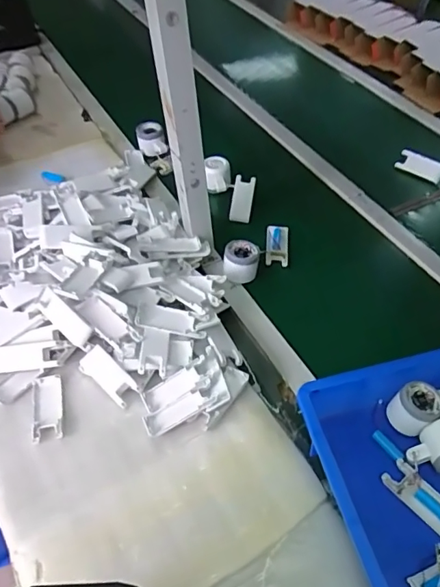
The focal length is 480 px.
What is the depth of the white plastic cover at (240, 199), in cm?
95.9
